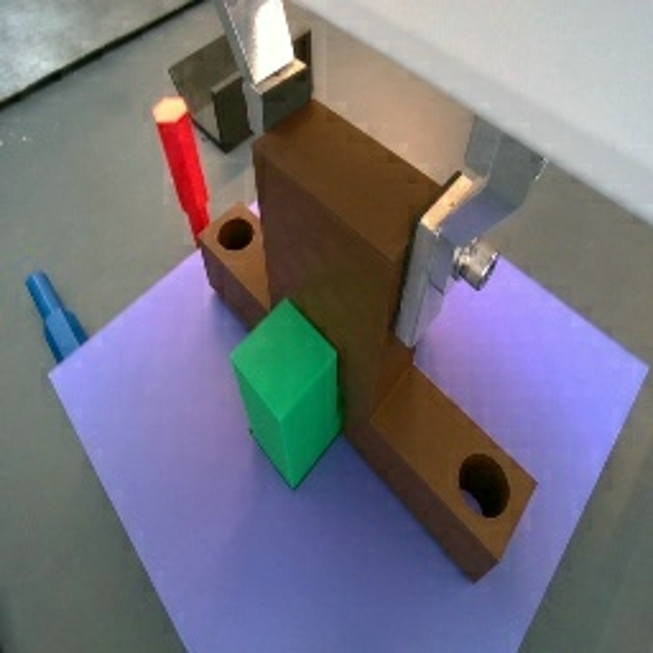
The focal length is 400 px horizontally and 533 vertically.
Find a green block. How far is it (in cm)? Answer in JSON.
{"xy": [286, 373], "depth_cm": 15.0}
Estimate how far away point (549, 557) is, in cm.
16.9
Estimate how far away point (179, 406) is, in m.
0.205
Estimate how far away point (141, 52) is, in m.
0.483
